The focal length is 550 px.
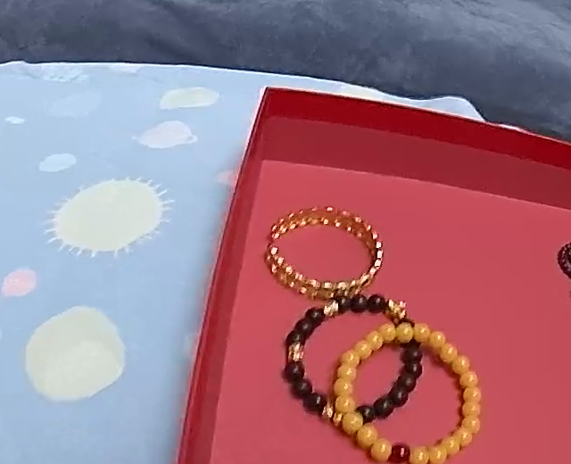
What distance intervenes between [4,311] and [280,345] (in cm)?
13.0

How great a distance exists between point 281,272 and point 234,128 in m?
0.149

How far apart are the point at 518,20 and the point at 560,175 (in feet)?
2.299

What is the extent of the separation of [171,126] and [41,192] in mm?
102

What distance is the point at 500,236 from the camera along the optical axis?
30.0cm

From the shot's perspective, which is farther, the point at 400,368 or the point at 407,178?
the point at 407,178

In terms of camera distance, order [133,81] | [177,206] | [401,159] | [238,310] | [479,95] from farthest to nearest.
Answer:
[479,95], [133,81], [401,159], [177,206], [238,310]

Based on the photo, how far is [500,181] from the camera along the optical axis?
1.068 feet

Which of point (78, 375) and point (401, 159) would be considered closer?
point (78, 375)

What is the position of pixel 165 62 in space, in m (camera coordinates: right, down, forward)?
(-0.188, -0.270, 0.823)

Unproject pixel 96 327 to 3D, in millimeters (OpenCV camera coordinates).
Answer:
(-83, 38, 227)

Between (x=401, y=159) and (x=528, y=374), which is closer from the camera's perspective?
(x=528, y=374)

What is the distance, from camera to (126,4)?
0.814 meters

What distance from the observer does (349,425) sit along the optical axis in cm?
18.8

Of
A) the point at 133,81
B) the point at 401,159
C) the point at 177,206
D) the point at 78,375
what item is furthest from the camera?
the point at 133,81

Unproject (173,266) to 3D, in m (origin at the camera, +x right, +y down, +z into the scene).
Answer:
(-0.053, 0.015, 0.260)

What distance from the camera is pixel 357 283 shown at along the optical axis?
0.245 m

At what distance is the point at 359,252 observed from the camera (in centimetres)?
27.4

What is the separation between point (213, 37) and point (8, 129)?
505 millimetres

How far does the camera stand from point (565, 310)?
25.8 centimetres

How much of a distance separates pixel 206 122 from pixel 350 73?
49.7cm

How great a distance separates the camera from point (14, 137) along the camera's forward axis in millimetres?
354

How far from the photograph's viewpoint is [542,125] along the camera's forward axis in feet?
2.679
